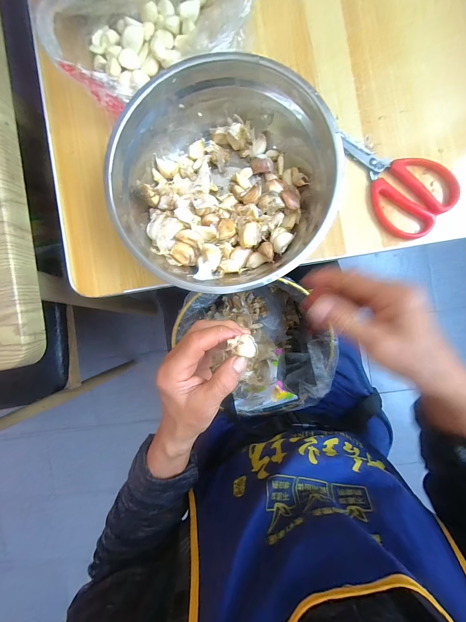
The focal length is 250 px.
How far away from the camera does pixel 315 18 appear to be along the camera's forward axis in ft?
1.090

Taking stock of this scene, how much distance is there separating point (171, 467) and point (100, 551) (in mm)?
147

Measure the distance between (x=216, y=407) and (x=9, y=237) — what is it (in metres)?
0.374

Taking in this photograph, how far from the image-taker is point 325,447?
0.312 meters

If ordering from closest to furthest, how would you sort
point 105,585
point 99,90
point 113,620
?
point 113,620 < point 105,585 < point 99,90

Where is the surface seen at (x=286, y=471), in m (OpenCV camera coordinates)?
(0.060, 0.181, 0.280)

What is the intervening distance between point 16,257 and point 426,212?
1.840 ft

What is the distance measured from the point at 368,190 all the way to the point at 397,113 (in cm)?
10.6

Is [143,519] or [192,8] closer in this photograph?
[143,519]

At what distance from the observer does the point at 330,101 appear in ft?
1.101

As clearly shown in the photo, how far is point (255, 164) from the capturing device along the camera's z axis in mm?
325

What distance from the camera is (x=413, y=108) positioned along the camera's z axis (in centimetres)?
32.3

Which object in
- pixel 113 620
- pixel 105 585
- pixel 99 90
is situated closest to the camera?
pixel 113 620

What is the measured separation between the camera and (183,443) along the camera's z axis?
27.2 cm

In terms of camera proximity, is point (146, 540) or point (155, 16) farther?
point (155, 16)

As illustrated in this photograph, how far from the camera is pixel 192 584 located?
8.60 inches

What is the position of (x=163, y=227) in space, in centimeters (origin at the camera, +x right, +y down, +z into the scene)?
(-8.3, -9.9, 29.6)

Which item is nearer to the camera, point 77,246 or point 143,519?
point 143,519

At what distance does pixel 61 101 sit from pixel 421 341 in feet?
1.753

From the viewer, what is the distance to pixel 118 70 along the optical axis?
33.0 centimetres

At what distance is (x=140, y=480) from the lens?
0.281m

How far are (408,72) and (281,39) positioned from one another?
17.4cm

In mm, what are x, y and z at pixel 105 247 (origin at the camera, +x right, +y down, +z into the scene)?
(-181, -91, 353)
